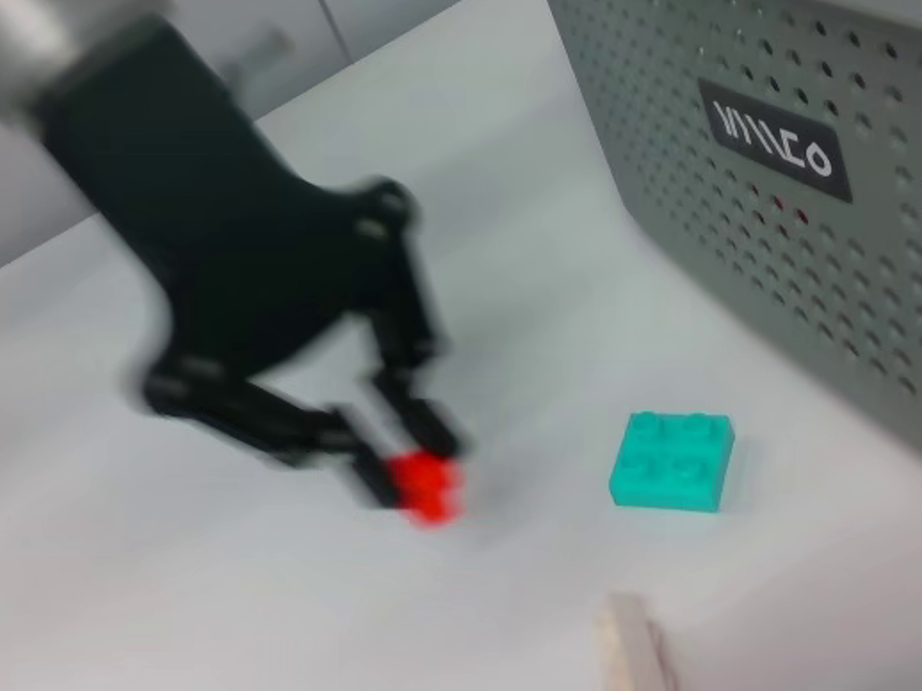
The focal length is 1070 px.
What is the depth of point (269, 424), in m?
0.294
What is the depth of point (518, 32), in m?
0.632
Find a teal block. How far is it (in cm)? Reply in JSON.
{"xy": [670, 463], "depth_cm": 33.3}
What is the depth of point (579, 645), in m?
0.308
